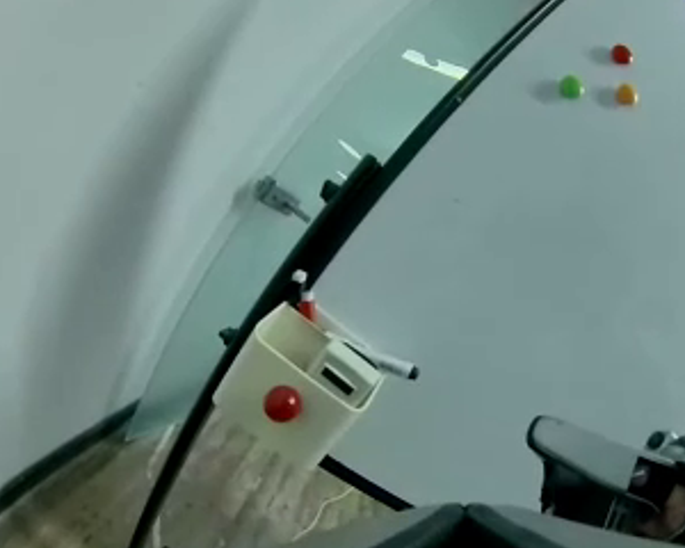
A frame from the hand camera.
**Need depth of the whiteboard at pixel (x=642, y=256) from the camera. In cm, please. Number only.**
31.8

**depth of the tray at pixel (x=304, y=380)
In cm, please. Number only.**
28.8

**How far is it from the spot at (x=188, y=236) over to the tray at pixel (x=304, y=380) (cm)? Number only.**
80.0

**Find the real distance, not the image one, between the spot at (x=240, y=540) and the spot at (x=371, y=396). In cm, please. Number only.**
114.1

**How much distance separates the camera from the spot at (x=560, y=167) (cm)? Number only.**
34.1

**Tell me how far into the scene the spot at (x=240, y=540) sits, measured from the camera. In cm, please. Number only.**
101.6

